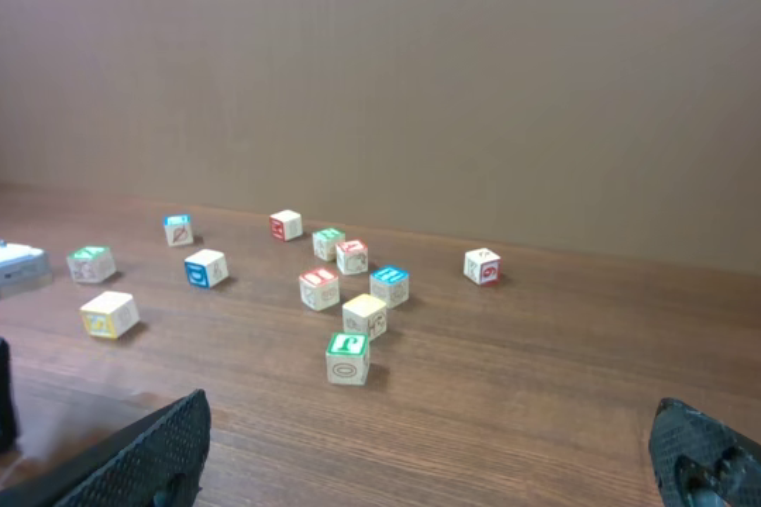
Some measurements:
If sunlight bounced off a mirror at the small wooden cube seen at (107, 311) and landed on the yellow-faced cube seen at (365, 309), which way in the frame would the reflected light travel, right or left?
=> Right.
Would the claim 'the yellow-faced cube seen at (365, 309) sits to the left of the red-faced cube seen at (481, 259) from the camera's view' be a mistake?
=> No.
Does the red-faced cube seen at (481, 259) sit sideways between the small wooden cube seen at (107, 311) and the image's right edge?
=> Yes.
